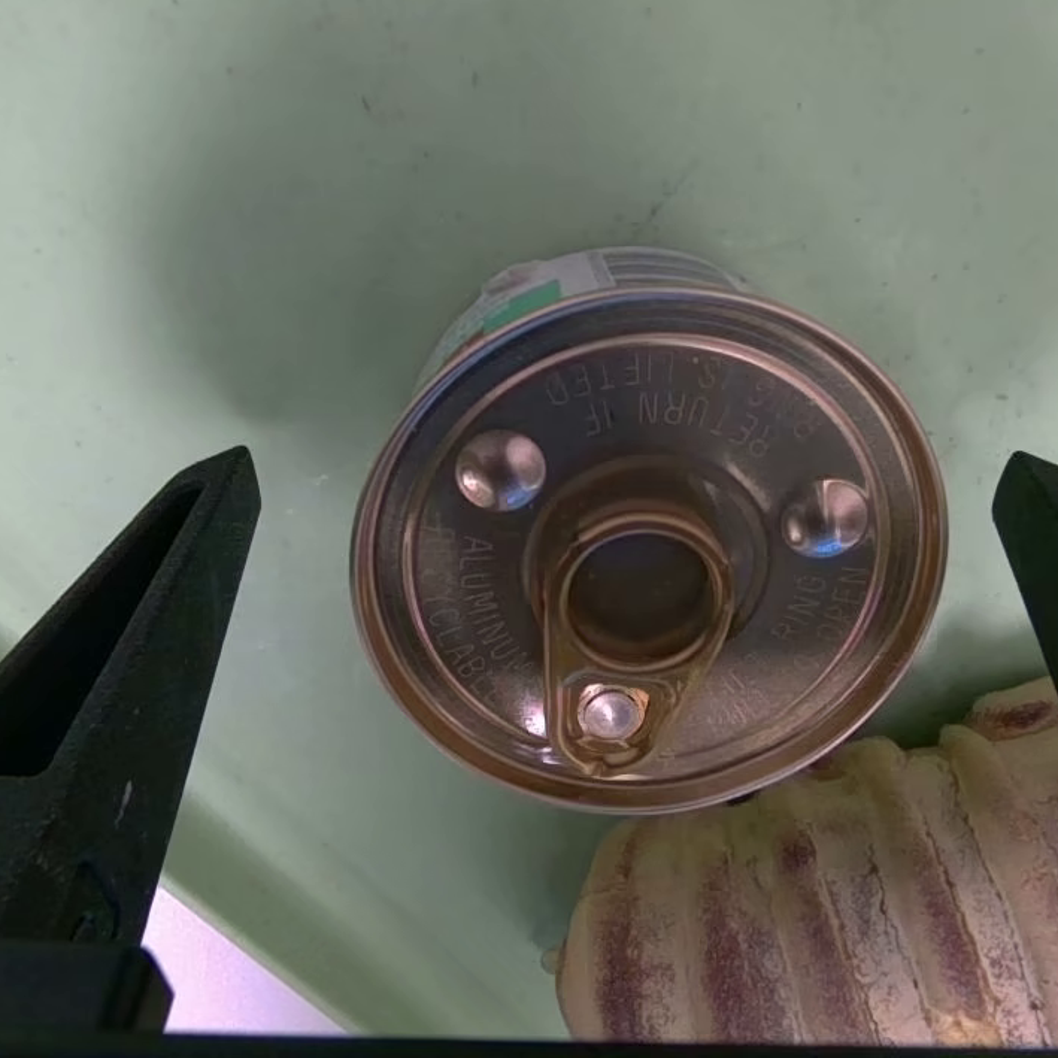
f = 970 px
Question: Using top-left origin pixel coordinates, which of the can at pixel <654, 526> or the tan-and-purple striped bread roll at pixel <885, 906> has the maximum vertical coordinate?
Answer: the tan-and-purple striped bread roll

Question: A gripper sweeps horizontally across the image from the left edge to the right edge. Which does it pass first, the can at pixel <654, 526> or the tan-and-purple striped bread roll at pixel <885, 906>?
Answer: the can

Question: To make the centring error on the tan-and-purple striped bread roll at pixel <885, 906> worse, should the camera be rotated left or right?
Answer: left

